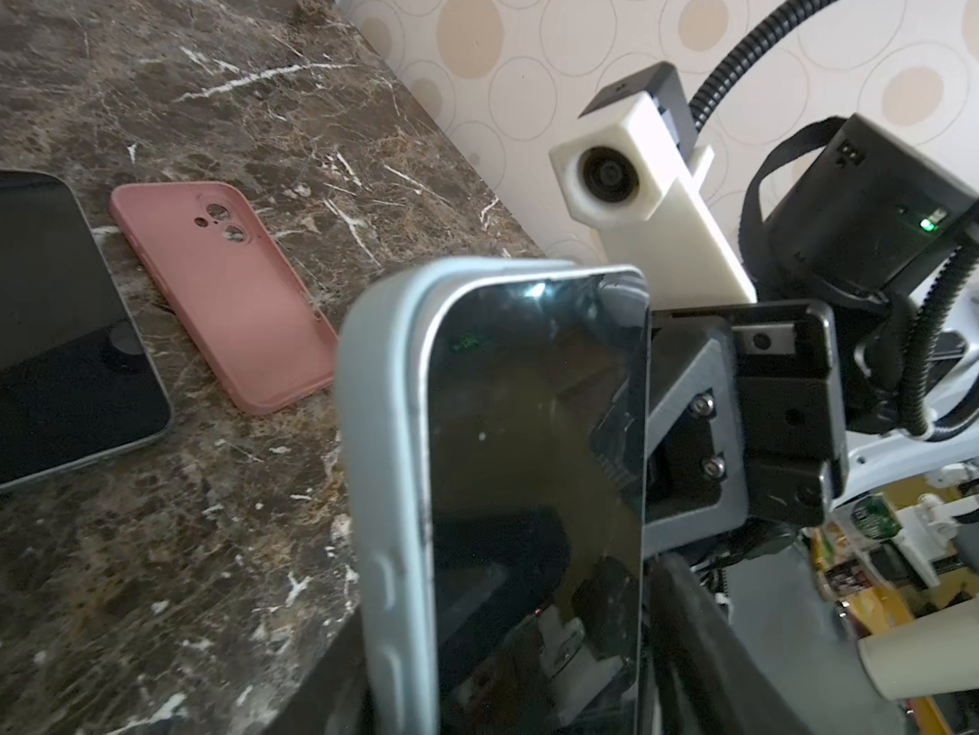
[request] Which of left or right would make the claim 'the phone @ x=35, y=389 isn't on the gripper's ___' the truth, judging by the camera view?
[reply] right
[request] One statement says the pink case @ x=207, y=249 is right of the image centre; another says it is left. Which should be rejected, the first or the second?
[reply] the first
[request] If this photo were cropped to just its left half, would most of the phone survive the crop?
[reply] yes
